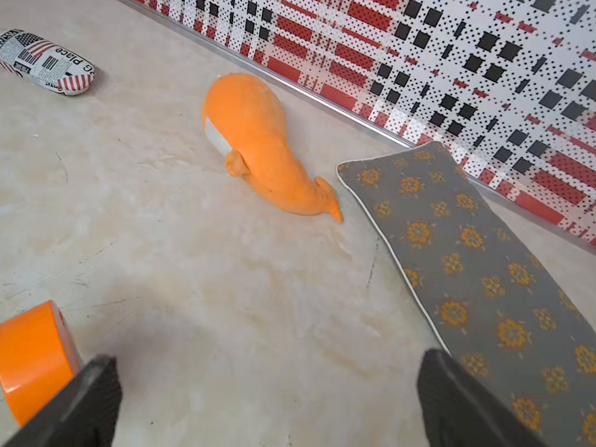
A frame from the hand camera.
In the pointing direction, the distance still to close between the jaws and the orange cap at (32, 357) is 3.0 inches.
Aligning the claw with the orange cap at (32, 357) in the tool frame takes 5.1 inches to the left and 3.5 inches down.
